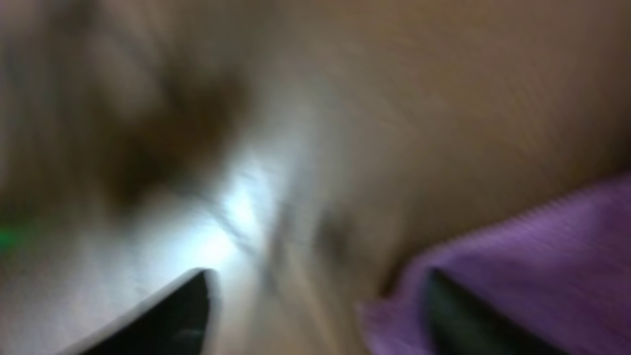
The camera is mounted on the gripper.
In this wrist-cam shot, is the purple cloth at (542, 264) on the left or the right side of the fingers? My answer: right.
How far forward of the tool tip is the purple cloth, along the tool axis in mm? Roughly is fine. About 20 mm.
